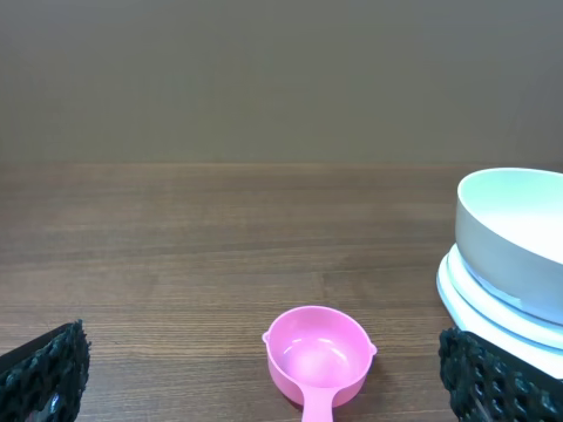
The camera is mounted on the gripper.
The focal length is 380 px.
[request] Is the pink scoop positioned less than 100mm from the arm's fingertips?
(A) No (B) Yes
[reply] A
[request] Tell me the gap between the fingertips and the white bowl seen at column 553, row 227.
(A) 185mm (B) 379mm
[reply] B
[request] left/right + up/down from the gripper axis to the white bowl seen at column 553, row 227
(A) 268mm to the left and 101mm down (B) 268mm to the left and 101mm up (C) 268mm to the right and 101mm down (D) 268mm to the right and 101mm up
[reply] C
